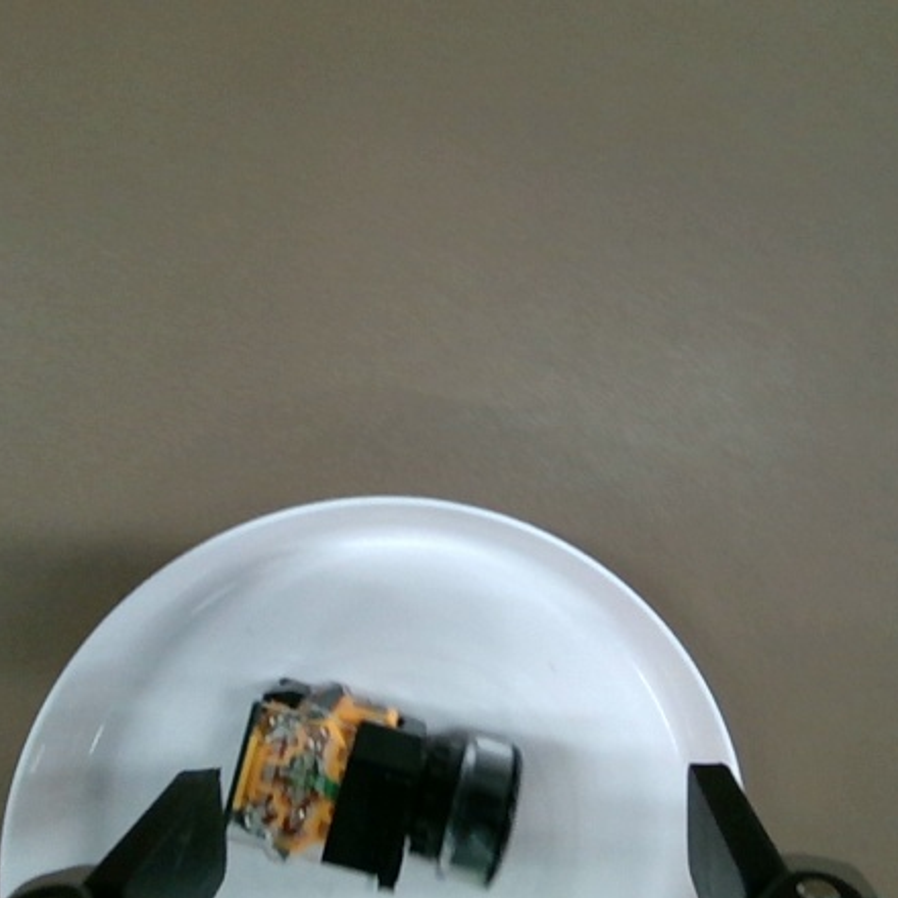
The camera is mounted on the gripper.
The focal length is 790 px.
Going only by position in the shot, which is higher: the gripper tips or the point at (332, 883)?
The gripper tips are higher in the shot.
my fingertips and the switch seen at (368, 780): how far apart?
Roughly 3.1 centimetres.
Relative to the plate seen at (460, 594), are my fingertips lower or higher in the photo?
The fingertips are lower in the photo.
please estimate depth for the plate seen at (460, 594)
Its depth is about 21.1 centimetres.
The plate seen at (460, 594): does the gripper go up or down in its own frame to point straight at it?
It's up in the gripper's frame.
